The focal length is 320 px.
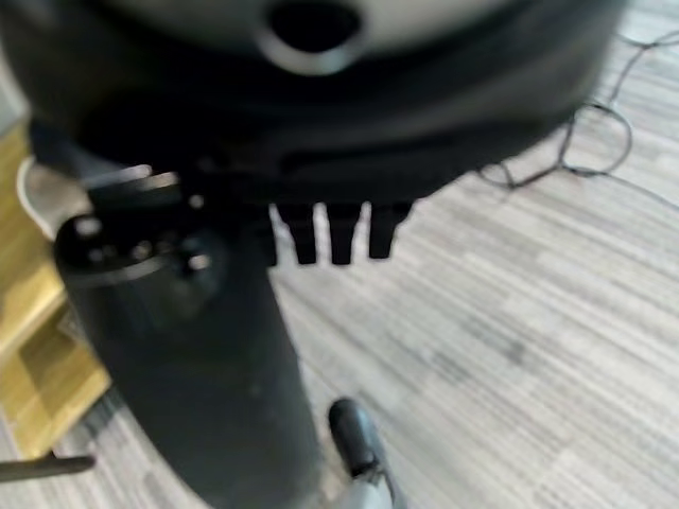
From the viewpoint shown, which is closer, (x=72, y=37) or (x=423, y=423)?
(x=72, y=37)

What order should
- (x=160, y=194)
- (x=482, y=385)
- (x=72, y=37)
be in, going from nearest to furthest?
(x=72, y=37)
(x=160, y=194)
(x=482, y=385)

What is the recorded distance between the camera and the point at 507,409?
45.7 centimetres

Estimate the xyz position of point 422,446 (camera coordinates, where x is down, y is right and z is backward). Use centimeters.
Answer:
(26.8, 12.4, -46.7)

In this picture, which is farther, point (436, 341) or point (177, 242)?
point (436, 341)

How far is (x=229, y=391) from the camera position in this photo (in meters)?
0.077

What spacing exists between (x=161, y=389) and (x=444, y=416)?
0.491m

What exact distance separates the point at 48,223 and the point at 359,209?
514 millimetres

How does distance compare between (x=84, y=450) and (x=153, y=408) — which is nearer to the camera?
(x=153, y=408)

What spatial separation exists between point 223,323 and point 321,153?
4.2cm

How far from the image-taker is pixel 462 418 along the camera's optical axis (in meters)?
0.468

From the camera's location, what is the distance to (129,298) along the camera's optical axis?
0.060 meters

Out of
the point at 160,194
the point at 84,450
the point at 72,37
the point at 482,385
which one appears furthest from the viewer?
the point at 84,450

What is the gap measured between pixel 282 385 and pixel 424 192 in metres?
0.062

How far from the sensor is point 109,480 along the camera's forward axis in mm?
570

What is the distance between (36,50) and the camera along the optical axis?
4.2 centimetres

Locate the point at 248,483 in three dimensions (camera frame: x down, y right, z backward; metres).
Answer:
(0.067, -0.027, -0.097)

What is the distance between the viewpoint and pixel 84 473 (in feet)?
1.927

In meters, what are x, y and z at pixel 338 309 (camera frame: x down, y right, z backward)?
(0.083, 0.001, -0.590)

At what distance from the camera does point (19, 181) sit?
41.8 centimetres

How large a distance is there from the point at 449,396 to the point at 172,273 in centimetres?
50.9

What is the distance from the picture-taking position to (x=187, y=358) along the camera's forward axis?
0.226ft

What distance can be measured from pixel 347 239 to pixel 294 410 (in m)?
0.059
